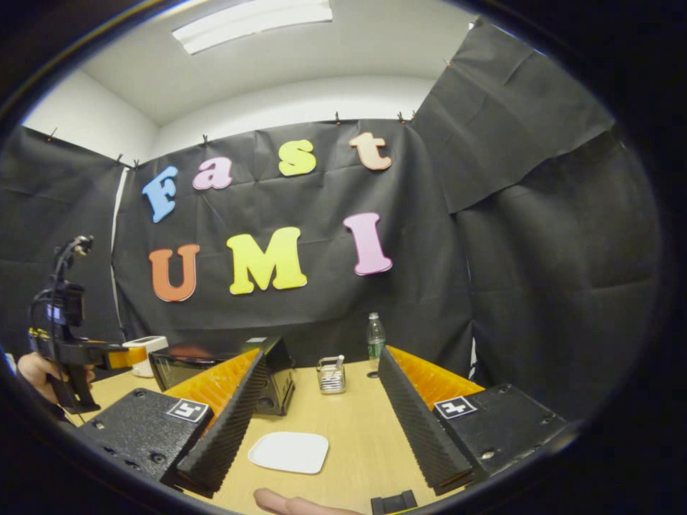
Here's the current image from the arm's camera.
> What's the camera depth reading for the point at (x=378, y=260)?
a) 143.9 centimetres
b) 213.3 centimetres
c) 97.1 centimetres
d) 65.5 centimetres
c
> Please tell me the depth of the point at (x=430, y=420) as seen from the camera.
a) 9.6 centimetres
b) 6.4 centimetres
b
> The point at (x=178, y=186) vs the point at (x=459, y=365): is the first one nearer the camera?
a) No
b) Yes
a
